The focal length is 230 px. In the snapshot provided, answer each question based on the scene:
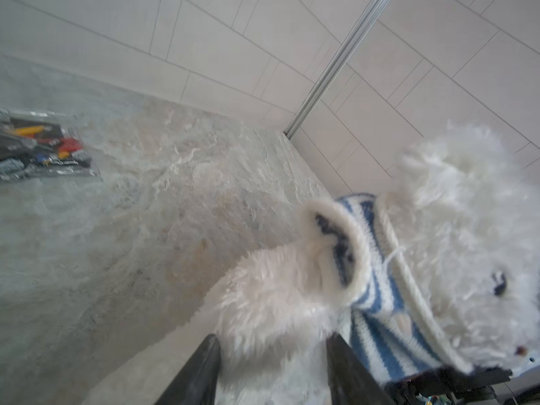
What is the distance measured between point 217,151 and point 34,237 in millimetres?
371

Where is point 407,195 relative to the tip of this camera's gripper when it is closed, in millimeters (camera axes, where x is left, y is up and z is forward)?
(-70, 59, 23)

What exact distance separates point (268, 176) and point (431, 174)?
0.522m

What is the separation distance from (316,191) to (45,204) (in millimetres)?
625

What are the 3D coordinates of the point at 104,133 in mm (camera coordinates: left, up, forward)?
(283, 109, 397)

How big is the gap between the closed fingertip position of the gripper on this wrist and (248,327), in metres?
0.012

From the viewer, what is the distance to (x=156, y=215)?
0.352 m

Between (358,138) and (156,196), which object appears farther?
(358,138)

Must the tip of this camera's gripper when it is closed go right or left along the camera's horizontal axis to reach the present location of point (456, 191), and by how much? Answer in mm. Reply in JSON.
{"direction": "right", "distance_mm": 90}

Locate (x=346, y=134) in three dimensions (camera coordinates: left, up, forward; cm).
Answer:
(-27.3, 22.6, 82.1)

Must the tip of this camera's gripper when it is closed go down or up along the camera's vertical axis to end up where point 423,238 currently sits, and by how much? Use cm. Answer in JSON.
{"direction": "up", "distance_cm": 3.9}

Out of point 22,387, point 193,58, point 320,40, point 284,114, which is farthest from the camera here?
point 284,114

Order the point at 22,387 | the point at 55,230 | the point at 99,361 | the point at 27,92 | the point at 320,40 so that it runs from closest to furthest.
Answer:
1. the point at 22,387
2. the point at 99,361
3. the point at 55,230
4. the point at 27,92
5. the point at 320,40

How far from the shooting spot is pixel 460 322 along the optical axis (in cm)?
10.2

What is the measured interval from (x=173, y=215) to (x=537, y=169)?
806 millimetres

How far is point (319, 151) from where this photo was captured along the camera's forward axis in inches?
34.99

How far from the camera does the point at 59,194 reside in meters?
0.291

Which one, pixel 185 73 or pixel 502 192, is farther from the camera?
pixel 185 73

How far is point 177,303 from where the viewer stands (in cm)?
28.7

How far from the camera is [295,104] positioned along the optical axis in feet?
2.870

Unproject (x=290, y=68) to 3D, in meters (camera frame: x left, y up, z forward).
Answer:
(-0.064, 0.398, 0.745)

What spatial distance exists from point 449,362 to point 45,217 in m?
0.387

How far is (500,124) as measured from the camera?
0.569 m

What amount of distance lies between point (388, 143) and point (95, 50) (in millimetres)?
778

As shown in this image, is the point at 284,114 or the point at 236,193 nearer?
the point at 236,193

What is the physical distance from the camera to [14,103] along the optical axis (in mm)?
340

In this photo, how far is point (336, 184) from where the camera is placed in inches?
33.36
